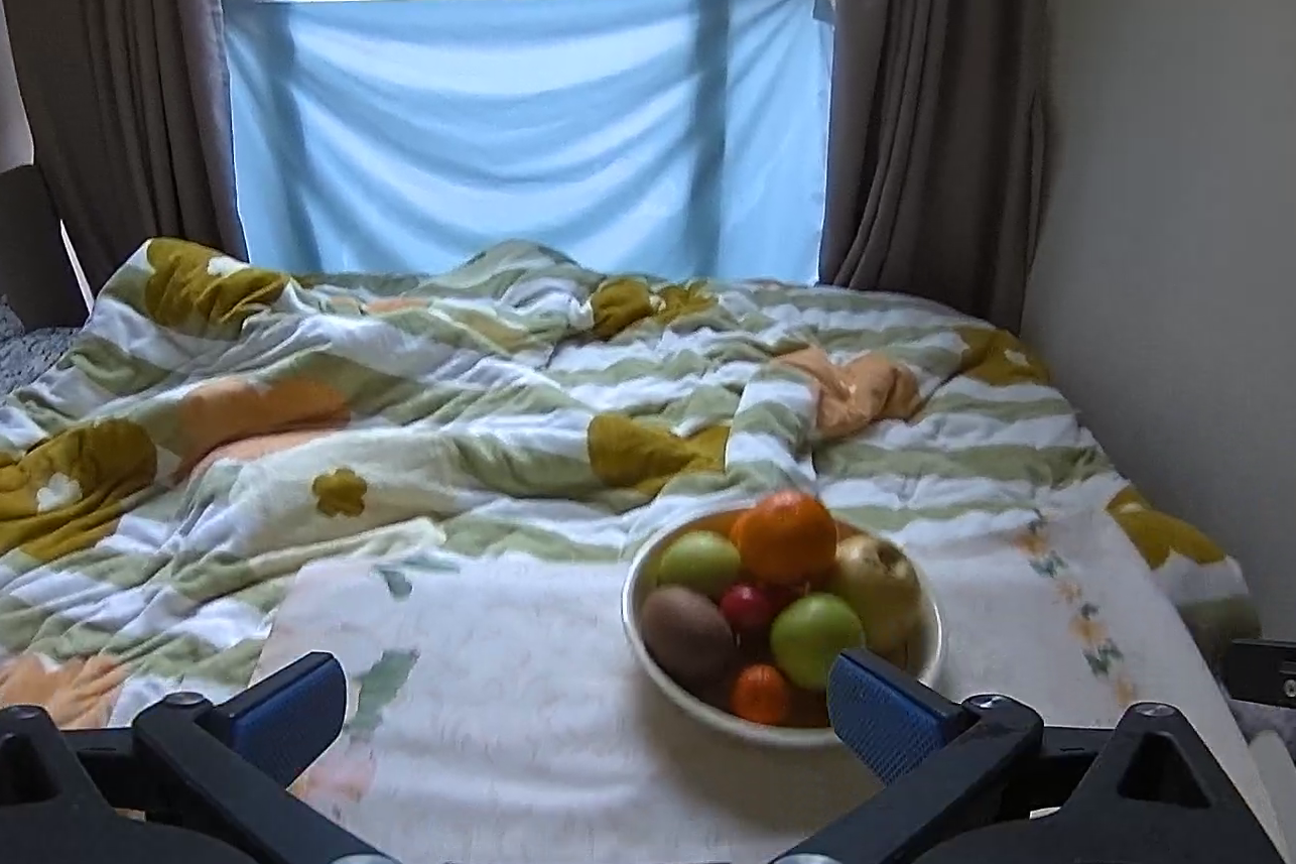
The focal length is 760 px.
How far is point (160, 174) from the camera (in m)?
1.263
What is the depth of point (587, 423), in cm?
90.0
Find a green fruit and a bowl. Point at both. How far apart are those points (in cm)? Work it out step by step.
Green fruit: at (816, 627), depth ≈ 37.6 cm
Bowl: at (928, 645), depth ≈ 40.8 cm
Difference across the image ≈ 8.5 cm
Depth difference = 40.8 − 37.6 = 3.2 cm
Distance = √(difference across the image² + depth difference²) = √(8.5² + 3.2²) = 9.1 cm
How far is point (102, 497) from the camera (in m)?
0.859
